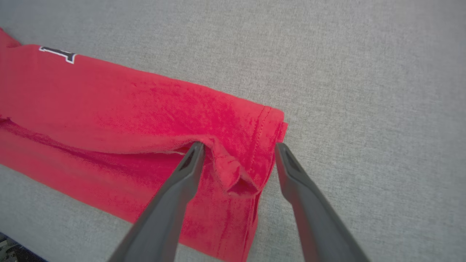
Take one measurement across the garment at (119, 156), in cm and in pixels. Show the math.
Real span ≈ 13.3 cm
Endpoints: (103, 210), (145, 72)
Span in the image = √((145 − 103)² + (210 − 72)²) = 144 px
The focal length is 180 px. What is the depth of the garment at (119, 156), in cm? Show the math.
Depth = focal length × real span / span in the image = 180 × 13.3 / 144 = 16.6 cm
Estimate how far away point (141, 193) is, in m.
0.149
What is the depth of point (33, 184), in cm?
17.5
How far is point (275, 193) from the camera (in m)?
0.144
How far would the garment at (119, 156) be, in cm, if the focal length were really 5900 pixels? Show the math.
Depth = focal length × real span / span in the image = 5900 × 13.3 / 144 = 544.9 cm
